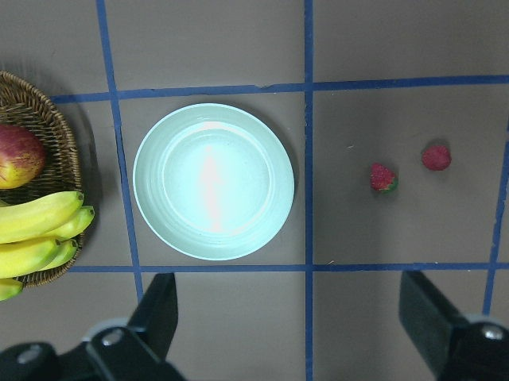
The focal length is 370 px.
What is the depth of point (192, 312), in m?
0.53
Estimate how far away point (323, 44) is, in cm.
42.6
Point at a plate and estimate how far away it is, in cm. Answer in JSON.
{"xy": [212, 174], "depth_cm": 46.7}
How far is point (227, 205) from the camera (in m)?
0.48
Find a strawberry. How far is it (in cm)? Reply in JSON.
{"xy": [384, 178], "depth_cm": 43.6}
